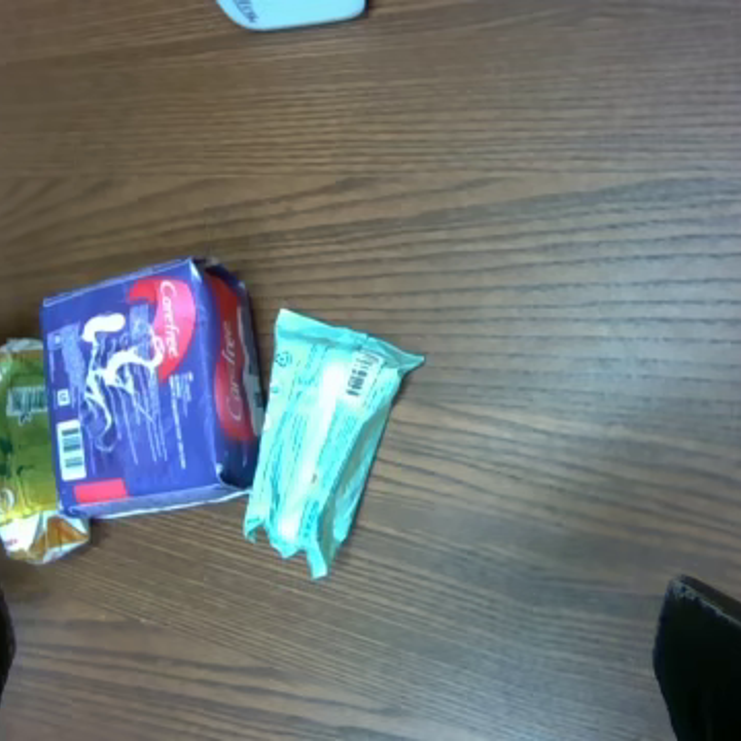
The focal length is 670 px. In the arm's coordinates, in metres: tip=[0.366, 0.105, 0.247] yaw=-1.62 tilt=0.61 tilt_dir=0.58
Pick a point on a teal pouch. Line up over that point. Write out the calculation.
Teal pouch: pixel (338, 369)
Spot straight below the gripper: (529, 466)
Offset right in the picture: about -0.093 m
Offset up in the picture: about 0.048 m
Picture right, in the arm's axes = (cos(yaw), sin(yaw)) = (cos(-1.62), sin(-1.62)) = (-0.049, -0.999)
Picture up, in the arm's axes = (-sin(yaw), cos(yaw)) = (0.999, -0.049)
Move = offset right * picture right + offset up * picture up = -0.093 * (-0.049, -0.999) + 0.048 * (0.999, -0.049) = (0.053, 0.091) m
New position = tip + move = (0.366, 0.105) + (0.053, 0.091) = (0.419, 0.196) m
Length of the move = sqrt(0.053^2 + 0.091^2) = 0.105 m
Already lined up (within 0.02 m)? 0.105 >= 0.02, so no
